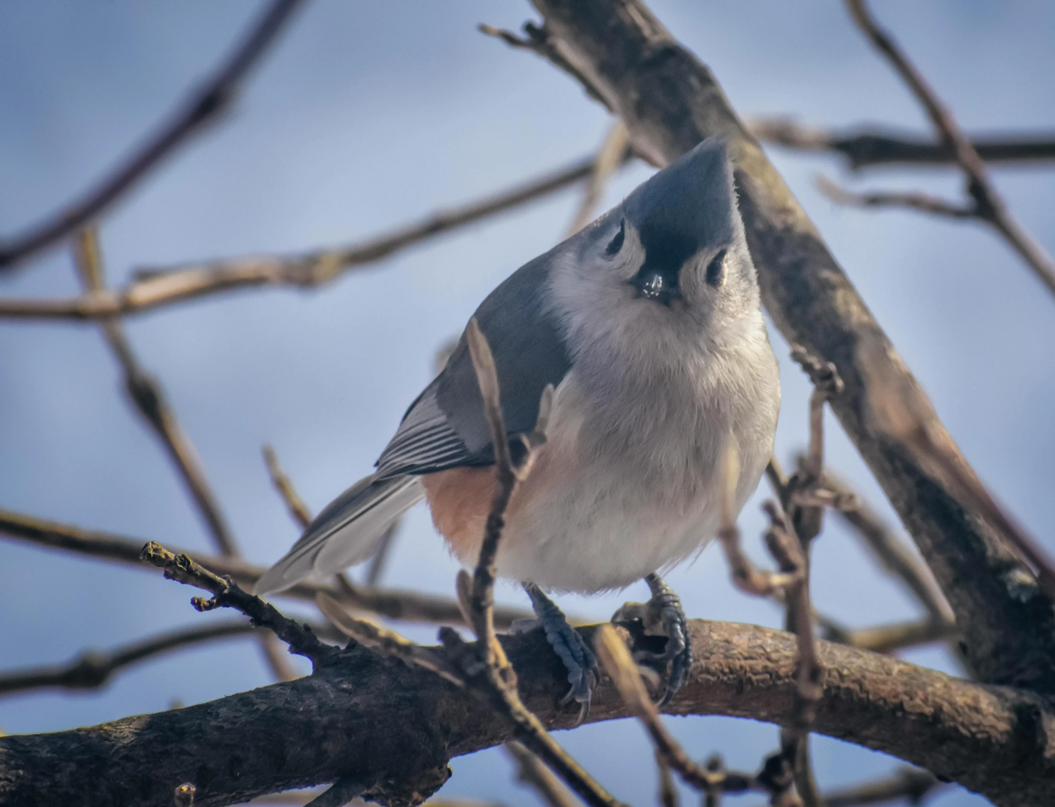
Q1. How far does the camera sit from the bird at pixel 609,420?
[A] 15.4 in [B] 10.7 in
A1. B

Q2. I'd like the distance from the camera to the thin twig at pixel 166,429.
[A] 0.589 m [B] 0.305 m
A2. B

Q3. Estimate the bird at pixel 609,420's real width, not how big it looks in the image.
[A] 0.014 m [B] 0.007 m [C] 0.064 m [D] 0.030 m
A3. C

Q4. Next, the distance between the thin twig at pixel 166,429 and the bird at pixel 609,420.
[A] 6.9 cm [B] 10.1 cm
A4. B

